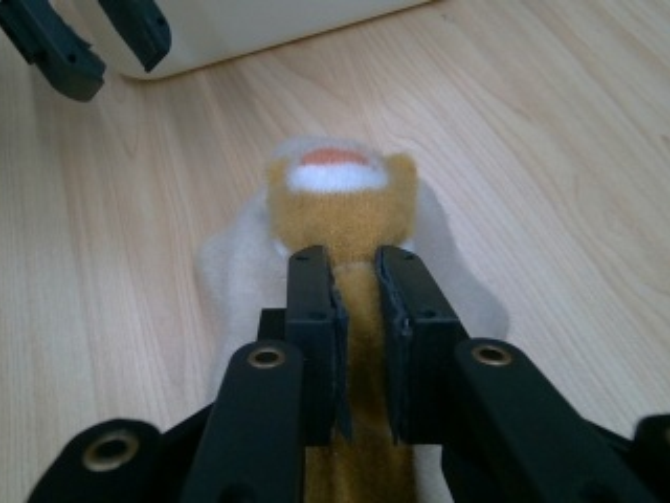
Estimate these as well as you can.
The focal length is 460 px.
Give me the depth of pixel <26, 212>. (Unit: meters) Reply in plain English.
Relative to the camera, pixel <26, 212> sits at a depth of 0.248 meters.
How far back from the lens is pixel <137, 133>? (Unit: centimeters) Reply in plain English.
From the viewpoint of this photo, pixel <137, 133> is 27.4 centimeters away.
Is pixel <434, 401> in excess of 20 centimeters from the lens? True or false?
false
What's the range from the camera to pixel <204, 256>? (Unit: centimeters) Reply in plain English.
From the viewpoint of this photo, pixel <204, 256> is 23.5 centimeters away.
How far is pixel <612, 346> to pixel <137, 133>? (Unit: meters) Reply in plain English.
The real-world distance between pixel <612, 346> and pixel <137, 133> is approximately 0.282 meters.
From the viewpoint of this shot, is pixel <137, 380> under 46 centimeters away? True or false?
true
